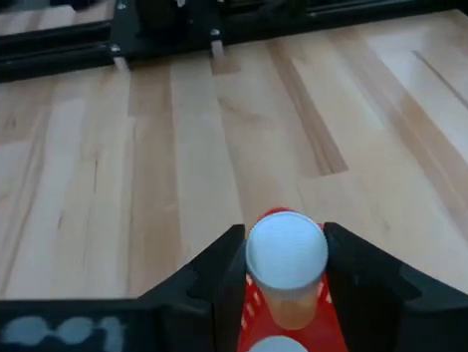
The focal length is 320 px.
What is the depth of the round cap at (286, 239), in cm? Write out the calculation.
Real size ≈ 2.2 cm
Endpoints: (286, 211), (286, 290)
Apparent size = 290 - 211 = 79 px
Distance from the camera = focal length * real size / apparent size = 320 * 2.2 / 79 = 8.9 cm
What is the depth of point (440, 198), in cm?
22.5
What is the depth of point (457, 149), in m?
0.25
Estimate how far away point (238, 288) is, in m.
0.08
